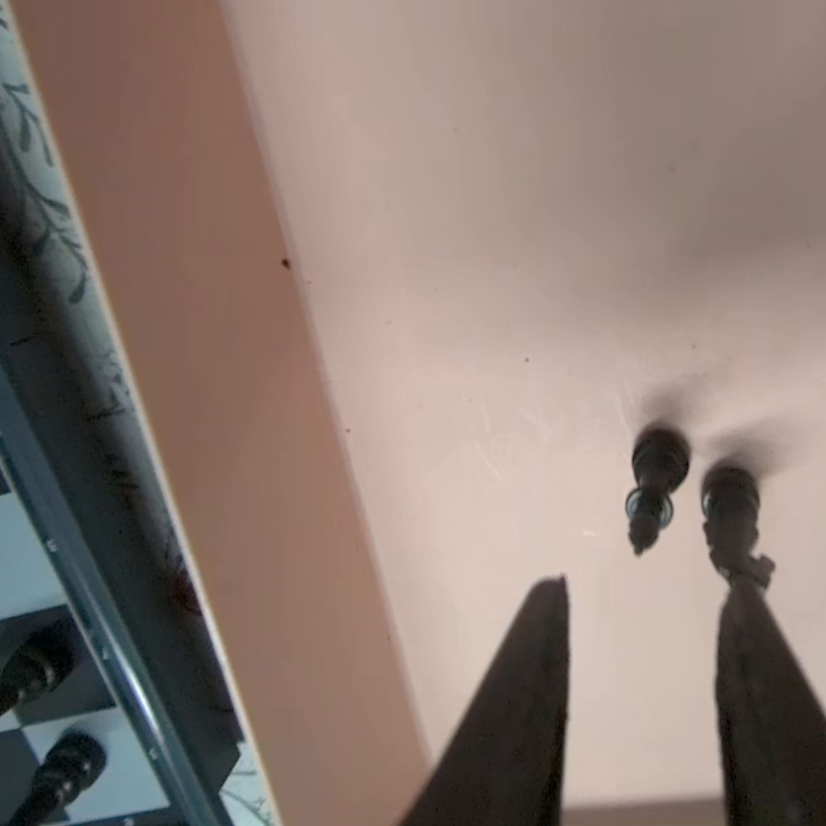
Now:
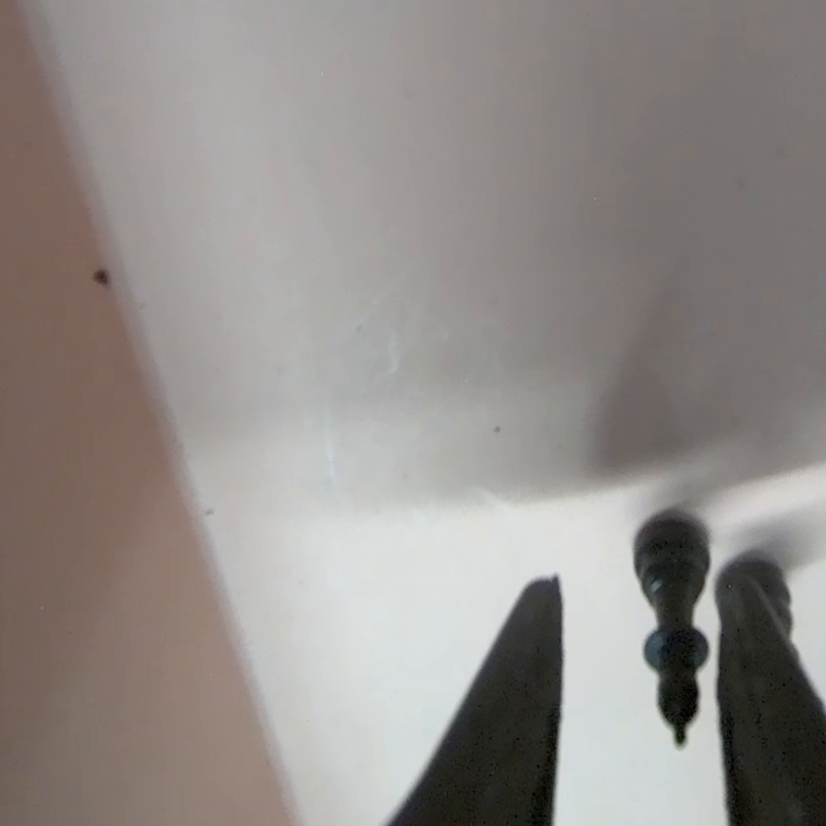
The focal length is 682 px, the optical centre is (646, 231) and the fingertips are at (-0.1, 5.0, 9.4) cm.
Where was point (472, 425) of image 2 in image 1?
[512, 358]
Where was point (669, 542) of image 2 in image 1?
[655, 440]
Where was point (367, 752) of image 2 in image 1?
[454, 626]
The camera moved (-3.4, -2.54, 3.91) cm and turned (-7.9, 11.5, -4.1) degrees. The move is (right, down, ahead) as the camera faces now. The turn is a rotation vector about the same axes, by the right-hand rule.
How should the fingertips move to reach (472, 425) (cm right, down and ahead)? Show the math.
Match in image 1: (512, 358)
Lens distortion: small
Without the rotation = (512, 358) rotated by (7.9, -11.5, 4.1) degrees = (359, 252)
Disparity in y = 252 - 425 = -173 px
Pixels from centre = 252 - 231 = 21 px
Depth = (focal length * move down - pixels from centre * move ahead) / disparity = (682 * (-2.54) - 21 * 3.91) / (-173) = (-1732.28 - 82.11) / (-173) = -1814.39 / (-173) = 10.5 cm
Right of the camera ~ -2.7 cm
Down from the camera ~ 2.8 cm
Offset = (right, down, depth) - fingertips = (-2.7, 2.8, 10.5) - (-0.1, 5.0, 9.4) = (-2.6, -2.2, 1.1) cm
If I closed now, would that point be between the fingertips? no
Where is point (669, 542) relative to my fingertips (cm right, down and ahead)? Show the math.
Match in image 1: (655, 440)
Lens distortion: small
Without the rotation = (655, 440) rotated by (7.9, -11.5, 4.1) degrees = (507, 339)
Disparity in y = 339 - 542 = -203 px
Pixels from centre = 339 - 231 = 108 px
Depth = (focal length * move down - pixels from centre * move ahead) / disparity = (682 * (-2.54) - 108 * 3.91) / (-203) = (-1732.28 - 422.28) / (-203) = -2154.56 / (-203) = 10.6 cm
Right of the camera ~ 0.4 cm
Down from the camera ~ 4.5 cm
Offset = (right, down, depth) - fingertips = (0.4, 4.5, 10.6) - (-0.1, 5.0, 9.4) = (0.5, -0.5, 1.2) cm
If I closed now, would that point be between the fingertips? maybe
